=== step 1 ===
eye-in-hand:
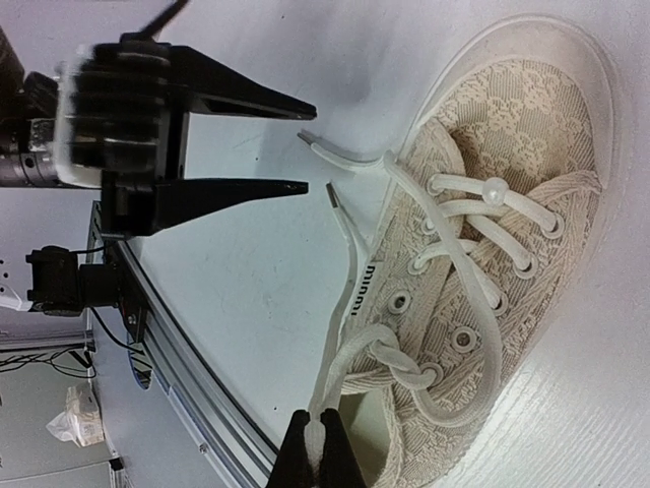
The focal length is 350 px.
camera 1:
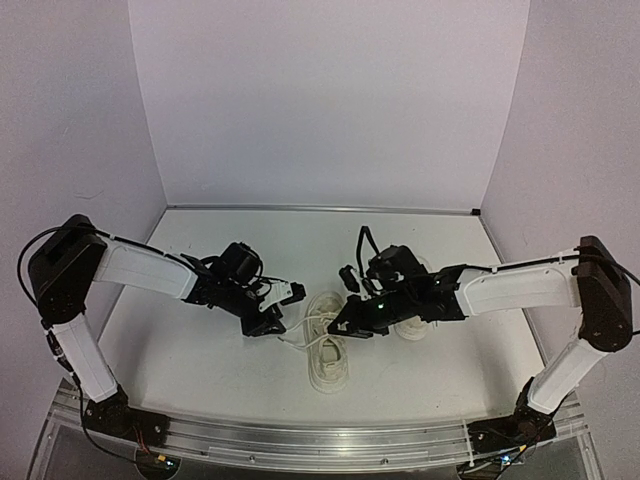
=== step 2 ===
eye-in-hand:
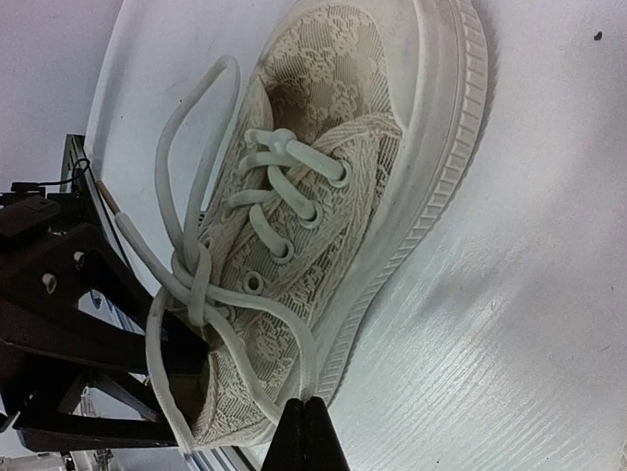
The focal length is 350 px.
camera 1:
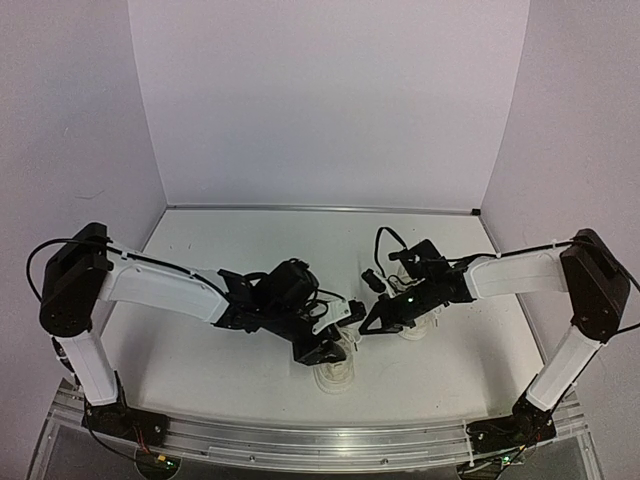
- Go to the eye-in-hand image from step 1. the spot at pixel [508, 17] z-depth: 14.2 centimeters
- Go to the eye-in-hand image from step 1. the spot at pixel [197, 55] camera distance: 14.0 centimeters
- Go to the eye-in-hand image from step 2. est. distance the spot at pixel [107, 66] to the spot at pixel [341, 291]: 57.6 centimeters
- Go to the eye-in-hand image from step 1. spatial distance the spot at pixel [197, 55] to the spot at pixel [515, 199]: 14.5 centimeters
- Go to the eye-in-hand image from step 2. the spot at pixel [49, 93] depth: 45.4 centimeters
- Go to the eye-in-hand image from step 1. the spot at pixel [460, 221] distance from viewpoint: 11.3 centimeters
